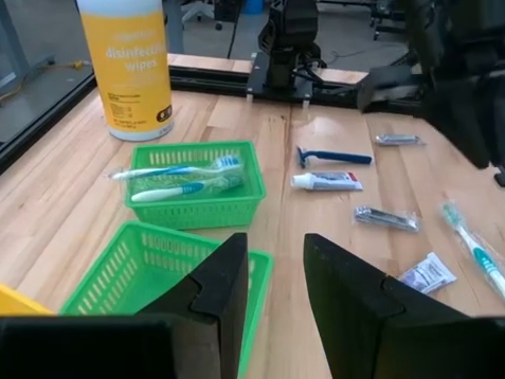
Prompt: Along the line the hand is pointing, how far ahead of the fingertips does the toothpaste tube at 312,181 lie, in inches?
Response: 13.4 inches.

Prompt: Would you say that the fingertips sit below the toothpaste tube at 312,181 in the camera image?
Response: Yes.

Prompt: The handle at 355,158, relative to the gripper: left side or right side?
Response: Right.

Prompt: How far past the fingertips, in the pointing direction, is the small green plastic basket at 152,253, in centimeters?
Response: 21.3 centimeters.

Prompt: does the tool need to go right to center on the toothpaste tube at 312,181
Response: Yes.

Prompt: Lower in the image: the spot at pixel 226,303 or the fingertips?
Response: The spot at pixel 226,303.

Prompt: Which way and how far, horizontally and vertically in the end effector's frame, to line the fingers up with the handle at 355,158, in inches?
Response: 6.0 inches to the right, 2.9 inches down.

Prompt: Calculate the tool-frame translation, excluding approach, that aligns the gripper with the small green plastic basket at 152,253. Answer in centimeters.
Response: 10.7 centimeters to the left, 12.5 centimeters down.

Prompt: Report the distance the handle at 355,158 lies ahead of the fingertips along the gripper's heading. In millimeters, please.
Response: 406 millimeters.

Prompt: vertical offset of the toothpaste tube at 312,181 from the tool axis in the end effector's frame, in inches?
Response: 3.5 inches down.

